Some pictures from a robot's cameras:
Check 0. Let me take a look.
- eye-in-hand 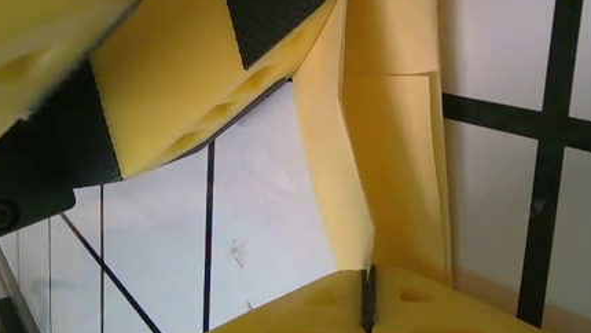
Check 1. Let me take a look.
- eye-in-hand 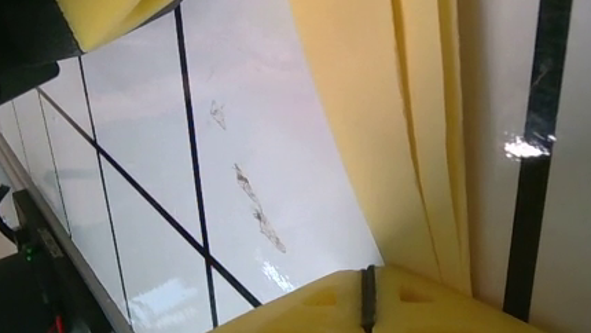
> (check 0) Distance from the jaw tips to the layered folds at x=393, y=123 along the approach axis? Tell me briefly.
Around 13 mm to go.
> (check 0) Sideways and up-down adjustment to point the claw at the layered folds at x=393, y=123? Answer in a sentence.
Slide 4 mm right and 27 mm up.
